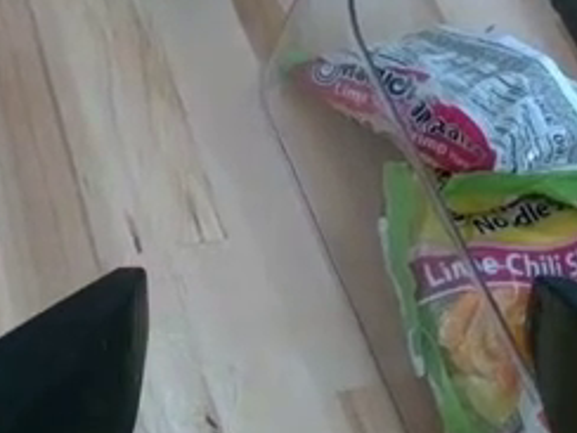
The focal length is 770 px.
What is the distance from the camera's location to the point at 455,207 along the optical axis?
0.295 m

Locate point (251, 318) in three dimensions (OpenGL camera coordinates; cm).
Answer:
(-1.5, -3.9, -30.2)

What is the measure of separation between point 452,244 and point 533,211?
0.052 m

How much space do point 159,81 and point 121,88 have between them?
18mm

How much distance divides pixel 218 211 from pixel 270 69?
82 millimetres

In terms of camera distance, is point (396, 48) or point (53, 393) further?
point (396, 48)

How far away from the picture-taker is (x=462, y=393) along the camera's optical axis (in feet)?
0.931

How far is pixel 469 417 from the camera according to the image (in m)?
0.283

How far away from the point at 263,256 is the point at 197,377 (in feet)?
0.194

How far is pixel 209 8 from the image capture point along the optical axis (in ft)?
1.211

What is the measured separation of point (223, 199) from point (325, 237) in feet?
0.155

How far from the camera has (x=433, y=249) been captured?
289 mm

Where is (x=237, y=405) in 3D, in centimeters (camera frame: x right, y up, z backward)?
(-1.9, -6.9, -28.4)

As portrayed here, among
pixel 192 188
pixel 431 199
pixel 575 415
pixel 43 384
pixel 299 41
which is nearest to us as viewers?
pixel 43 384

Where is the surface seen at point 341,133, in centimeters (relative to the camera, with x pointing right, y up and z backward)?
(2.4, 3.9, -35.8)

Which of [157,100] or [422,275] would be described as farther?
[157,100]

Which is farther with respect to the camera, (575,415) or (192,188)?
(192,188)

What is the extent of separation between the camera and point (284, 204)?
33.3 cm

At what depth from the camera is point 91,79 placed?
0.323m

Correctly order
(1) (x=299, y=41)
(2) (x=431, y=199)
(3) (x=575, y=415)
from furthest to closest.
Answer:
(1) (x=299, y=41)
(2) (x=431, y=199)
(3) (x=575, y=415)

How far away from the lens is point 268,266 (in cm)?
31.6

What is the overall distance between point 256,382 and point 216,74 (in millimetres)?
142

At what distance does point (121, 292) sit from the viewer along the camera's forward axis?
3.76 inches
